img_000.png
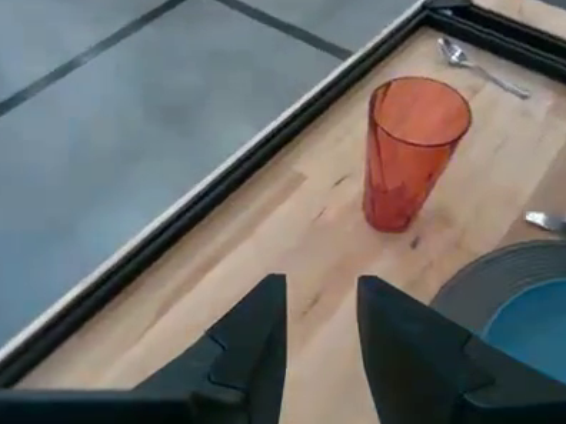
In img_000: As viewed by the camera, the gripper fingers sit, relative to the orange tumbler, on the left.
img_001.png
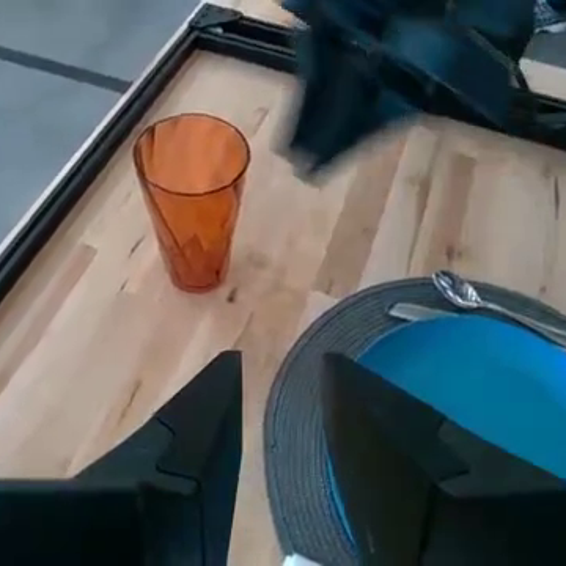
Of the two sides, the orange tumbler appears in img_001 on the left.
